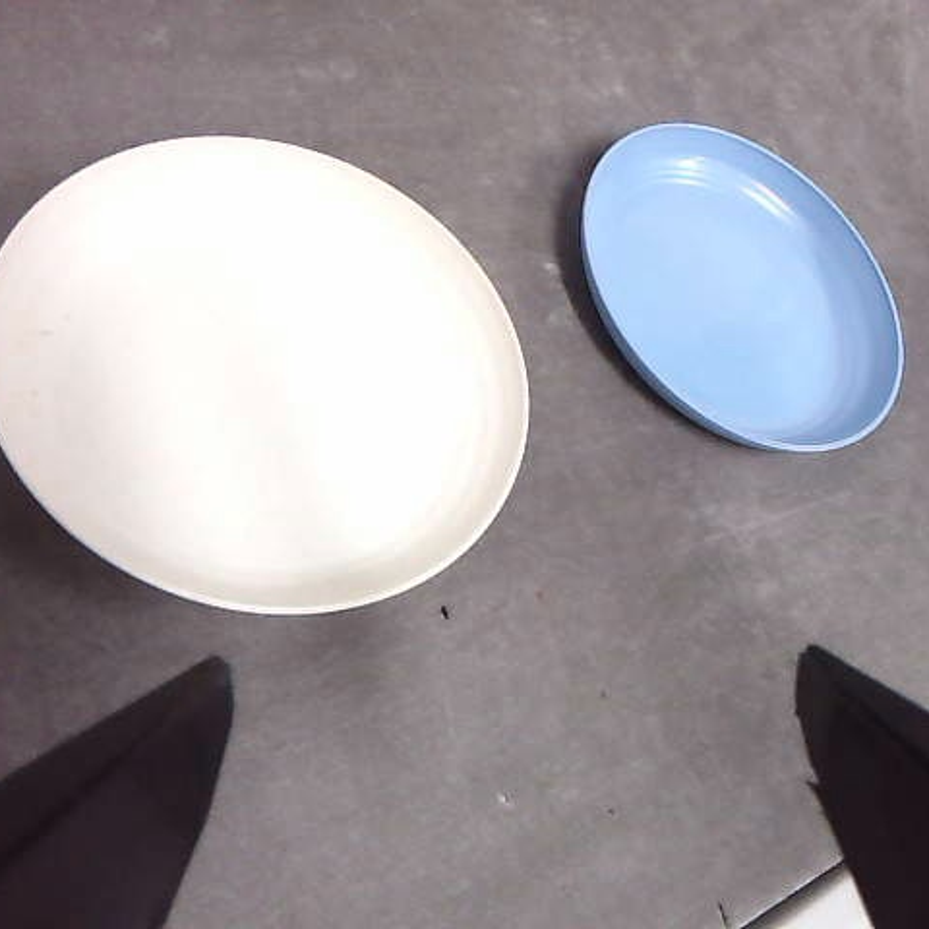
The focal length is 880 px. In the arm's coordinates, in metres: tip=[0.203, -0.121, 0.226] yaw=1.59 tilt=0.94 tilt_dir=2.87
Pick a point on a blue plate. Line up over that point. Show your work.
Blue plate: pixel (738, 285)
Where the gripper would land: (290, 848)
Error right in the picture ~ 0.205 m
Error up in the picture ~ 0.295 m
Picture right, in the arm's axes = (cos(yaw), sin(yaw)) = (cos(1.59), sin(1.59)) = (-0.019, 1.000)
Picture up, in the arm's axes = (-sin(yaw), cos(yaw)) = (-1.000, -0.019)
Move = error right * picture right + error up * picture up = 0.205 * (-0.019, 1.000) + 0.295 * (-1.000, -0.019) = (-0.299, 0.199) m
Goal = tip + move = (0.203, -0.121) + (-0.299, 0.199) = (-0.096, 0.078) m
Distance to move = sqrt((-0.299)**2 + 0.199**2) = 0.359 m
Lined up to begin with (within 0.02 m)? 0.359 >= 0.02, so no
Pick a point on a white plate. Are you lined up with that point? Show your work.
White plate: pixel (252, 368)
Where the gripper would land: (290, 848)
Error right in the picture ~ -0.040 m
Error up in the picture ~ 0.171 m
Picture right, in the arm's axes = (cos(yaw), sin(yaw)) = (cos(1.59), sin(1.59)) = (-0.019, 1.000)
Picture up, in the arm's axes = (-sin(yaw), cos(yaw)) = (-1.000, -0.019)
Move = error right * picture right + error up * picture up = -0.040 * (-0.019, 1.000) + 0.171 * (-1.000, -0.019) = (-0.170, -0.043) m
Goal = tip + move = (0.203, -0.121) + (-0.170, -0.043) = (0.033, -0.164) m
Distance to move = sqrt((-0.170)**2 + (-0.043)**2) = 0.175 m
Lined up (within 0.02 m)? 0.175 >= 0.02, so no
